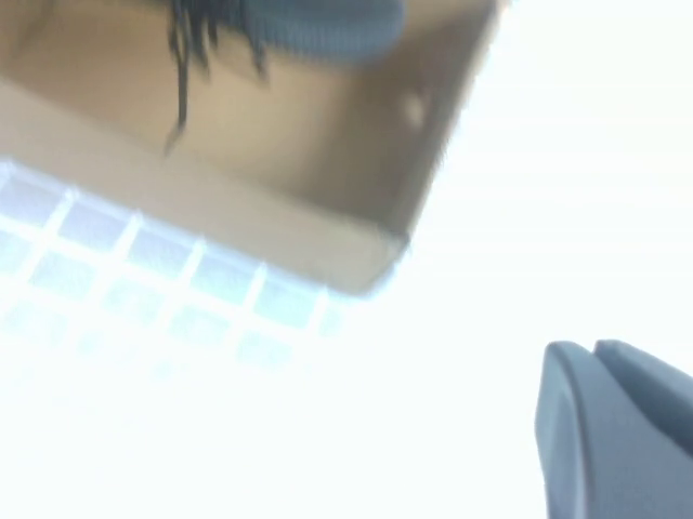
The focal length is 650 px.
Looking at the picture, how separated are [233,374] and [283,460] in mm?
66

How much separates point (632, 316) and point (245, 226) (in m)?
0.308

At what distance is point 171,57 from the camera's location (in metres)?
0.502

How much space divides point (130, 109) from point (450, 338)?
291 mm

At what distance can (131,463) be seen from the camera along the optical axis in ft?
1.360

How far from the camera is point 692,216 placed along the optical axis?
55.3 centimetres

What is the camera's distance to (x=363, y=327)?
0.470m

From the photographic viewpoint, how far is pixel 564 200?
1.761ft

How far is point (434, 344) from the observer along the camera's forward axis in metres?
0.476

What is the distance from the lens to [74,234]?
45.6 centimetres

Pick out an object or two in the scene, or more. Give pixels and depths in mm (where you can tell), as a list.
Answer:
- box (270, 161): 491 mm
- shoe sole (324, 23)

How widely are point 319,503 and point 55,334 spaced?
0.206 m

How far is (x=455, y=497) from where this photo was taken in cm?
44.1

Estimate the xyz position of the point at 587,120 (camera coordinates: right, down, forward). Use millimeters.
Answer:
(216, -128, 568)

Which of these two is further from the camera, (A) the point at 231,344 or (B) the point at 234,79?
(B) the point at 234,79

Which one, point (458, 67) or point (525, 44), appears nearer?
point (458, 67)

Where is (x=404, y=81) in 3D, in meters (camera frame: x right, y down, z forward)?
(0.055, -0.153, 0.535)
